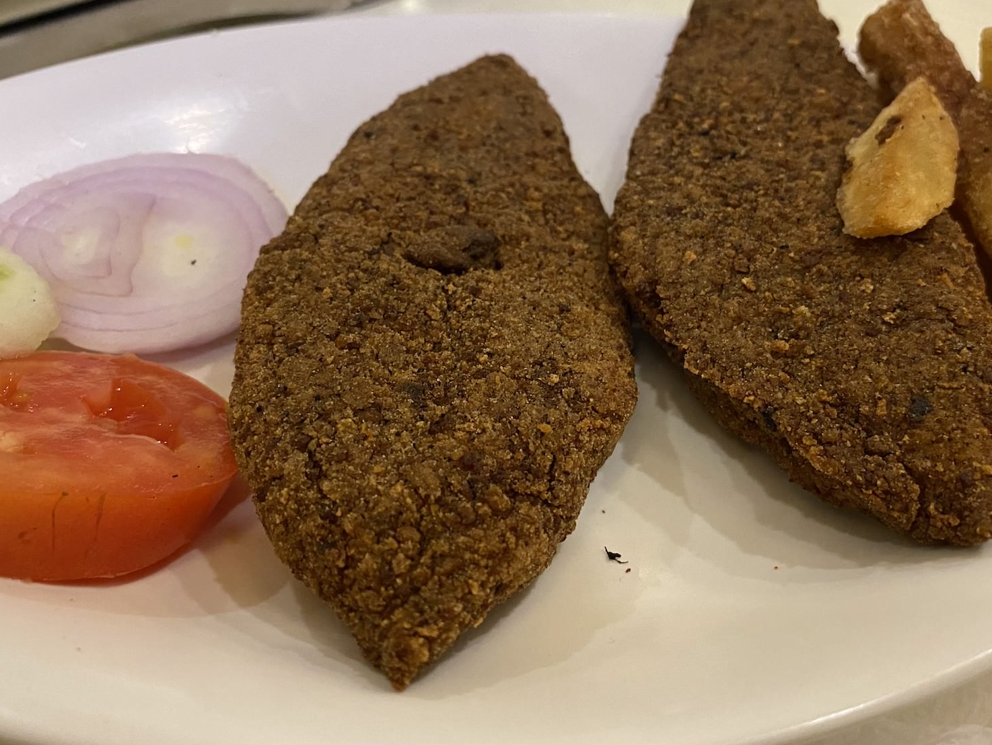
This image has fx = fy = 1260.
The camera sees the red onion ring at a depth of 242 mm.
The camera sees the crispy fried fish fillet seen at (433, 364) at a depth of 202 mm.
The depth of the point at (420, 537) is 183 mm.
